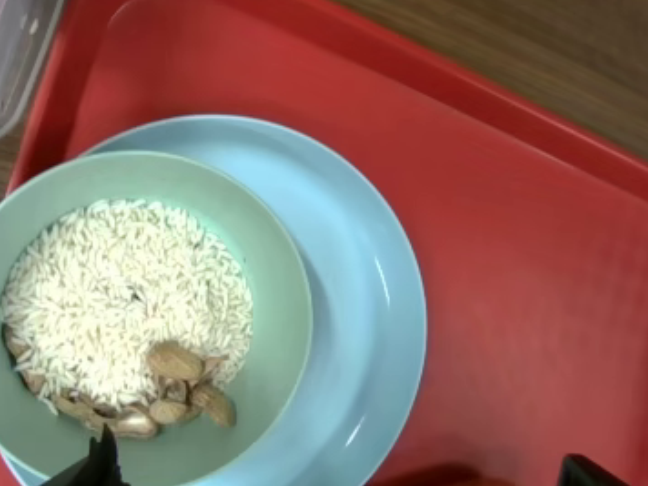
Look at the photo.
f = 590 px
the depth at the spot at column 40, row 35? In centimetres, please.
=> 23.3 centimetres
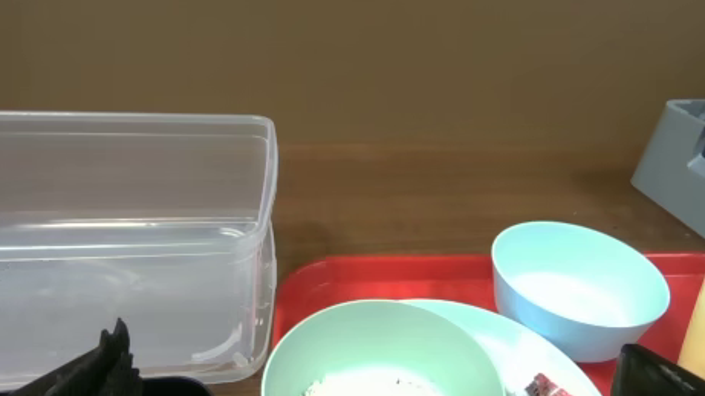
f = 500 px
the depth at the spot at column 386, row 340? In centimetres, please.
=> 30.1 centimetres
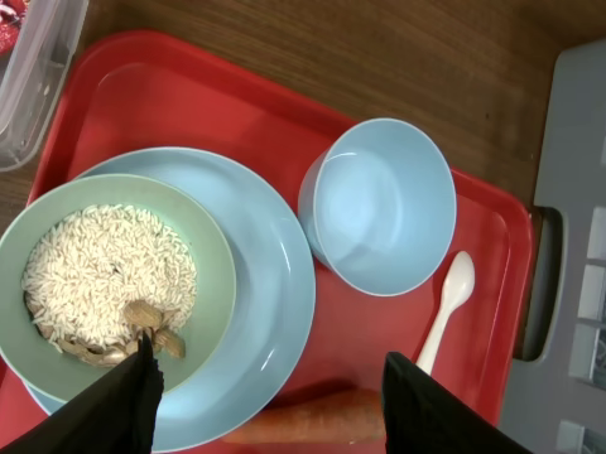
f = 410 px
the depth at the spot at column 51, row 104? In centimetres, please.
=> 22.3 centimetres
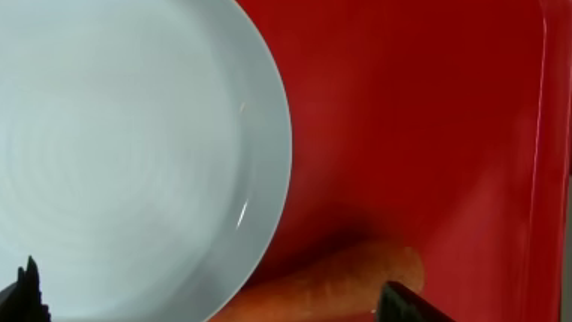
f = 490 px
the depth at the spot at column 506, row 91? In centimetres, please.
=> 34.5 centimetres
